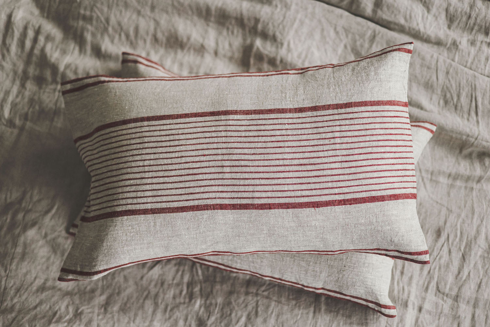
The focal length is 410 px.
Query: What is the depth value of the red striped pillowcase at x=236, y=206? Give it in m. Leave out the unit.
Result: 0.618
